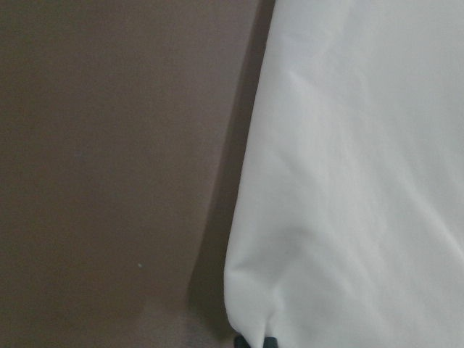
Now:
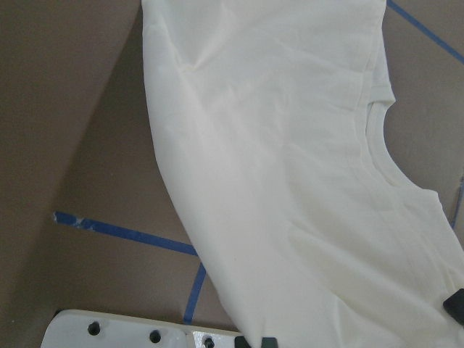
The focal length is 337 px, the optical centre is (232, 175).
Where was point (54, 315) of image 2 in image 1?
out of view
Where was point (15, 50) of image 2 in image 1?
out of view
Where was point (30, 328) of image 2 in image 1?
out of view
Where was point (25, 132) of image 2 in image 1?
out of view
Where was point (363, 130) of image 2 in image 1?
out of view
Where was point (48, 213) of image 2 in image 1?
out of view
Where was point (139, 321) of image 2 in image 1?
out of view
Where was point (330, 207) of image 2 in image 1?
out of view
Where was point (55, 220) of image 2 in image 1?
out of view
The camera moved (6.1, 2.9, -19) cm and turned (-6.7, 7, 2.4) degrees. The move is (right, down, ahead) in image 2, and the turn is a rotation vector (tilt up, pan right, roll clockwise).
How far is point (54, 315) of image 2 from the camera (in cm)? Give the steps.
Match in image 1: out of view, so can't triangulate
Depth ≈ 32.2 cm
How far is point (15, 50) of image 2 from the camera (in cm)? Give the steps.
Match in image 1: out of view, so can't triangulate
Depth ≈ 30.7 cm
